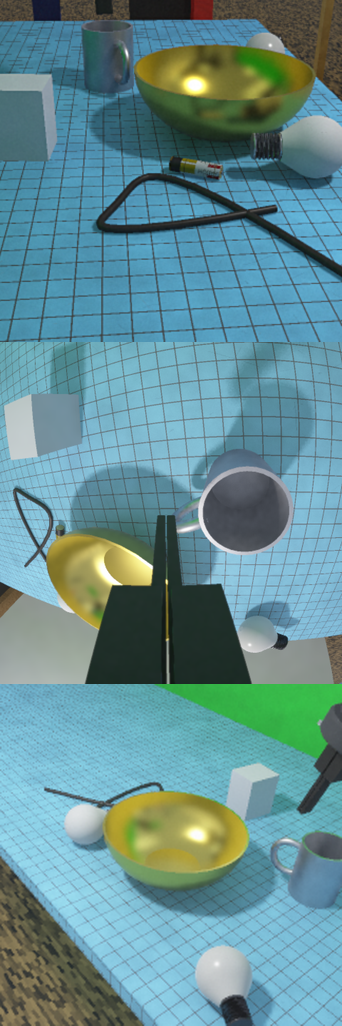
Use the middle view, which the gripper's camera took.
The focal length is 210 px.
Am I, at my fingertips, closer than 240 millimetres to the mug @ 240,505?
yep

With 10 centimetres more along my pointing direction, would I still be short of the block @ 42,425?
nope

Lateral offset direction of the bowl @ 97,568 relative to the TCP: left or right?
left

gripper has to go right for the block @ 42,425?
nope

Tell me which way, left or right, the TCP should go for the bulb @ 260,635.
right

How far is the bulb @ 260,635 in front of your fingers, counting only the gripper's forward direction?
40 millimetres

